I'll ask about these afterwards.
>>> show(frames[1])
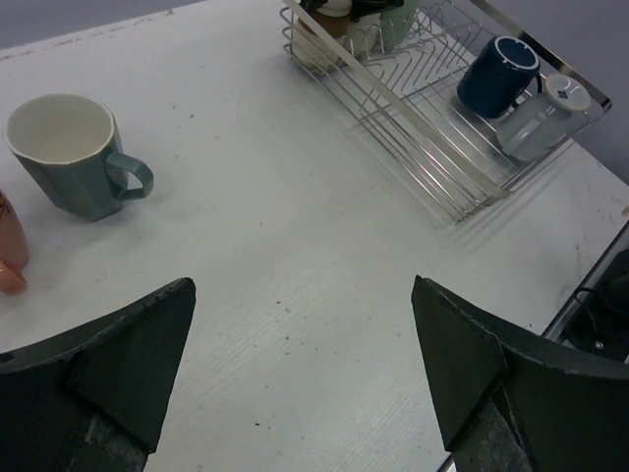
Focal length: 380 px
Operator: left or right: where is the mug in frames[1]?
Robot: Left.
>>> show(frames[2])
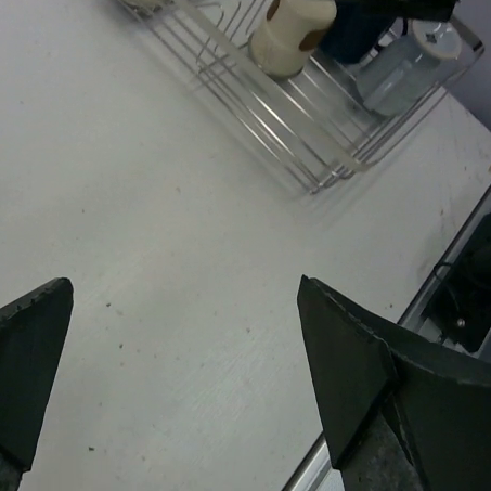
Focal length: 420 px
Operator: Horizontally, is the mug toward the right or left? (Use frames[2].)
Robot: Right.
